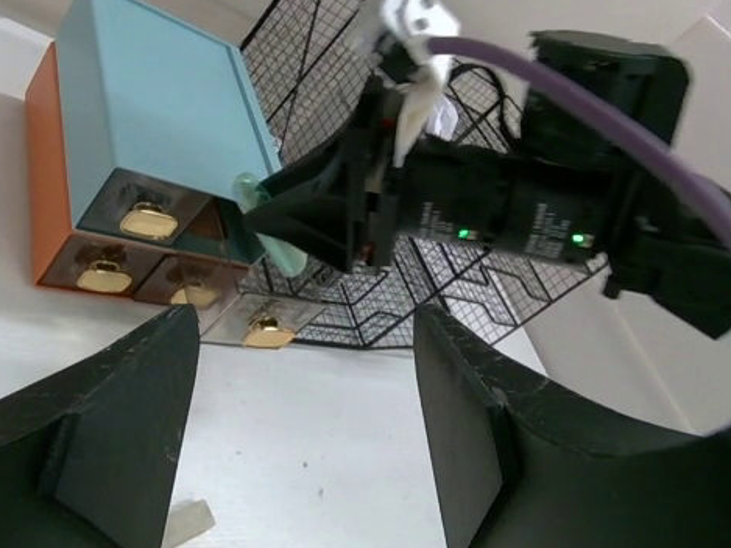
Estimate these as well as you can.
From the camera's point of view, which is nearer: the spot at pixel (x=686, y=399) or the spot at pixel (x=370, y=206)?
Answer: spot at pixel (x=370, y=206)
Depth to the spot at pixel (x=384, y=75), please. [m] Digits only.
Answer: 0.280
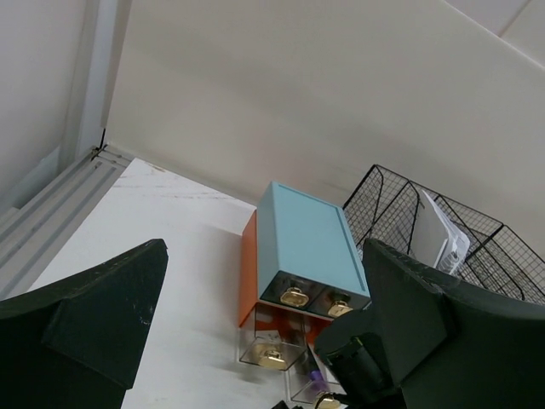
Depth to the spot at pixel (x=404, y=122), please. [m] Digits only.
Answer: 0.716
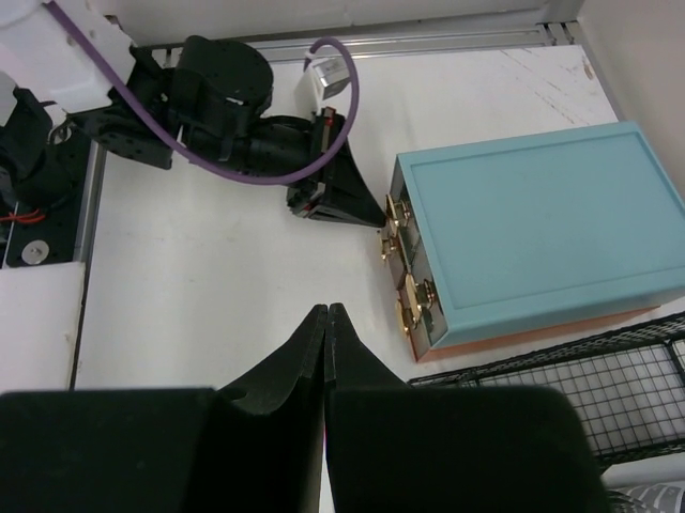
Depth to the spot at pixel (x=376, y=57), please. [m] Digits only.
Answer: 0.623
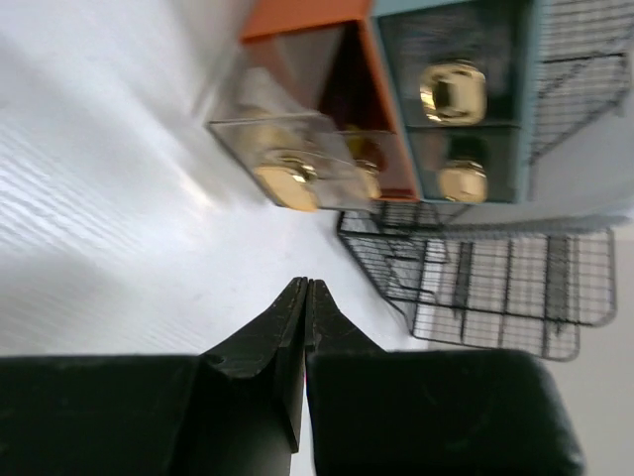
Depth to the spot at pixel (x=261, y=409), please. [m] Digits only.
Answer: 0.052
